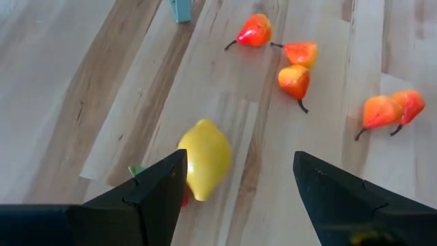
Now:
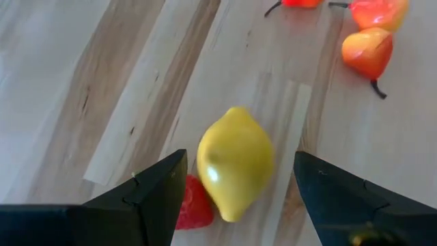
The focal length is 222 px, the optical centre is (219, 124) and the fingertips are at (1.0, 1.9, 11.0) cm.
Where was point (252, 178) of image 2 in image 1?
[216, 171]
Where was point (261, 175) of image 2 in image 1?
[222, 169]
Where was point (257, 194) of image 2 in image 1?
[219, 181]
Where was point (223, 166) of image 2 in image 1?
[197, 161]
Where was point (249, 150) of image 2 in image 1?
[214, 150]
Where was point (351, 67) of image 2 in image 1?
[285, 91]
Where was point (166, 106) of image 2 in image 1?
[148, 117]
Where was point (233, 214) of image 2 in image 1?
[203, 196]
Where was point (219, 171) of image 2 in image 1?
[194, 166]
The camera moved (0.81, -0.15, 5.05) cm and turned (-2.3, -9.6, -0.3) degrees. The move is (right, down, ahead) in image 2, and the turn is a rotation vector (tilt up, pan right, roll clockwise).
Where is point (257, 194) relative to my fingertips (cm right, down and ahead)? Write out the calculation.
In image 1: (219, 181)
Lens distortion: small
Corrected for the turn = (219, 181) rotated by (2.3, 9.6, 0.3) degrees = (256, 172)
Parallax in y = 172 - 194 = -22 px
Pixels from centre = 172 - 124 = 48 px
Depth = (focal length * move down - pixels from centre * move ahead) / parallax = (222 * (-0.15) - 48 * 5.05) / (-22) = (-33.3 - 242.4) / (-22) = -275.7 / (-22) = 12.5 cm
Right of the camera = (x - centre x) * depth / focal length = (257 - 219) * 12.5 / 222 = 2.1 cm
Down from the camera = (y - centre y) * depth / focal length = (194 - 124) * 12.5 / 222 = 3.9 cm
From the fingertips = (right, down, depth) - fingertips = (2.1, 3.9, 12.5) - (1.0, 1.9, 11.0) = (1.1, 2.0, 1.5) cm
Would closing now pinch that exact spot? no
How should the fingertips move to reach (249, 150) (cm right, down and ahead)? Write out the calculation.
In image 1: (214, 150)
Lens distortion: small
Corrected for the turn = (214, 150) rotated by (2.3, 9.6, 0.3) degrees = (251, 141)
Parallax in y = 141 - 150 = -9 px, too small to triangulate
Depth by eye ~ 11.2 cm
Right of the camera = (x - centre x) * depth / focal length = (249 - 219) * 11.2 / 222 = 1.5 cm
Down from the camera = (y - centre y) * depth / focal length = (150 - 124) * 11.2 / 222 = 1.3 cm
From the fingertips = (right, down, depth) - fingertips = (1.5, 1.3, 11.2) - (1.0, 1.9, 11.0) = (0.5, -0.6, 0.2) cm
Would closing now pinch that exact spot? yes
